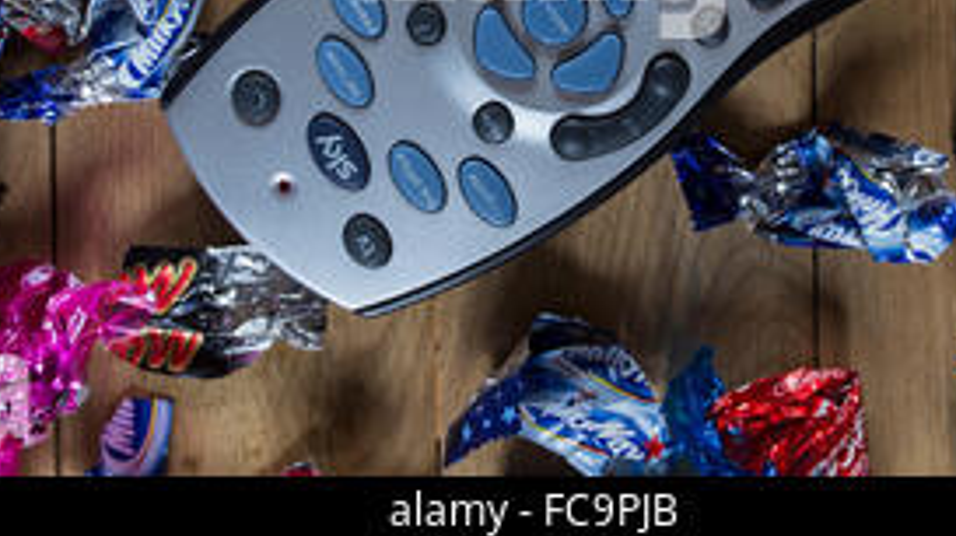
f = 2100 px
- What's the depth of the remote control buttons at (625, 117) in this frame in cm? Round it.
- Roughly 41 cm
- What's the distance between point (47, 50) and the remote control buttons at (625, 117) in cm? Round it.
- Roughly 13 cm
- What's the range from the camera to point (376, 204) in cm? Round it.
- Roughly 42 cm
